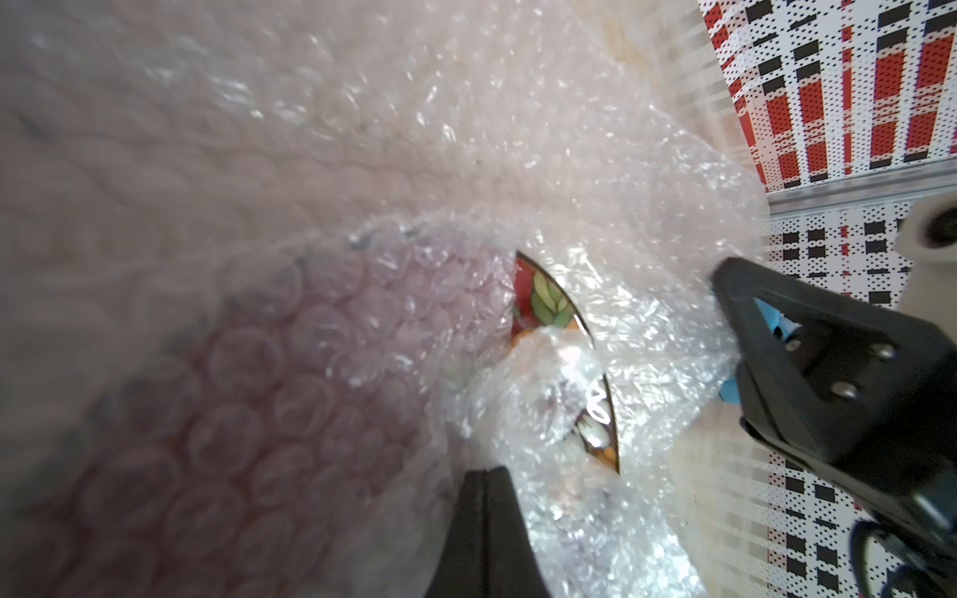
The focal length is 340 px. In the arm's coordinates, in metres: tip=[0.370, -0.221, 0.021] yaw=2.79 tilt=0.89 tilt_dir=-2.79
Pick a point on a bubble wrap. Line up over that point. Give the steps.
Bubble wrap: pixel (284, 177)
Where the gripper would land: (462, 475)
Error right in the picture ~ -0.049 m
Error up in the picture ~ 0.073 m
Picture right, in the arm's axes = (cos(yaw), sin(yaw)) = (cos(2.79), sin(2.79)) = (-0.939, 0.344)
Picture up, in the arm's axes = (-sin(yaw), cos(yaw)) = (-0.344, -0.939)
Move = error right * picture right + error up * picture up = -0.049 * (-0.939, 0.344) + 0.073 * (-0.344, -0.939) = (0.021, -0.085) m
New position = tip + move = (0.370, -0.221) + (0.021, -0.085) = (0.391, -0.306) m
Distance to move = sqrt(0.021**2 + (-0.085)**2) = 0.088 m
Already lined up (within 0.02 m)? 0.088 >= 0.02, so no
